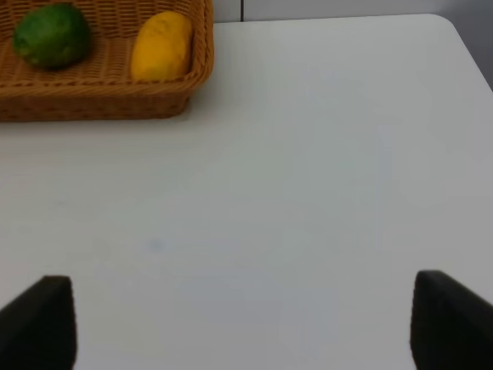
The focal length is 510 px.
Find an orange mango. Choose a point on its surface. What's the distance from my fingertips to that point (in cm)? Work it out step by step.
Where the fingertips would meet: pixel (248, 300), depth ≈ 12.0 cm
Orange mango: pixel (161, 45), depth ≈ 51.6 cm
Forward = object depth − fingertip depth = 51.6 − 12.0 = 39.6 cm
Right of the fingertips ≈ -7.2 cm
Down from the fingertips ≈ -15.5 cm
Total distance = √(forward² + right² + down²) = √(39.6² + (-7.2)² + (-15.5)²) = 43.1 cm
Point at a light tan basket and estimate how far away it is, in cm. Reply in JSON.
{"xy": [85, 104], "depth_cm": 50.2}
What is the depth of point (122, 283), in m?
0.404
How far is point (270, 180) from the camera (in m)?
0.475
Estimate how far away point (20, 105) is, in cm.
50.2
